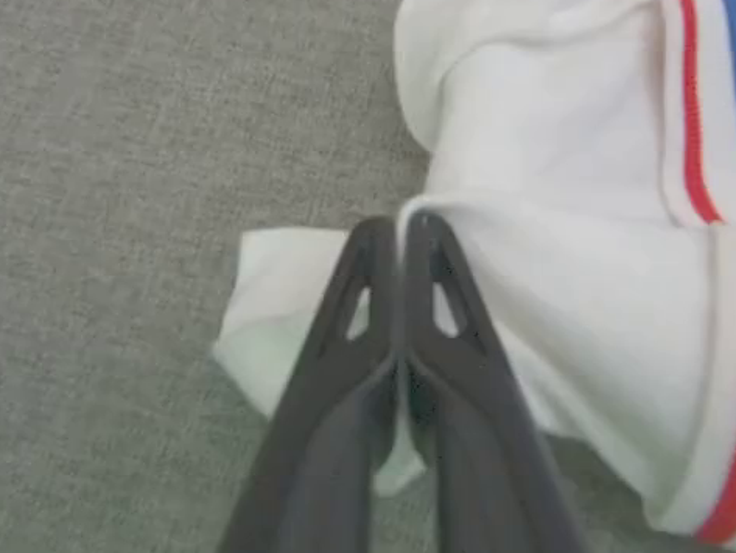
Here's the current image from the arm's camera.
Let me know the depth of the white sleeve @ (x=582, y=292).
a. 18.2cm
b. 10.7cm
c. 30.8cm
b
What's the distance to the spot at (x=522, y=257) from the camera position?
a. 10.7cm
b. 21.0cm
a
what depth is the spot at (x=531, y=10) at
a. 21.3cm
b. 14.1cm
b
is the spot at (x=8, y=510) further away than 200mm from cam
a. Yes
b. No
b
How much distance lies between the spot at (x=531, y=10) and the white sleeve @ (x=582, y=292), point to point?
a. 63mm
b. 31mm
a
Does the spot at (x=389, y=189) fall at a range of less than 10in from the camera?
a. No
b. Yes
b
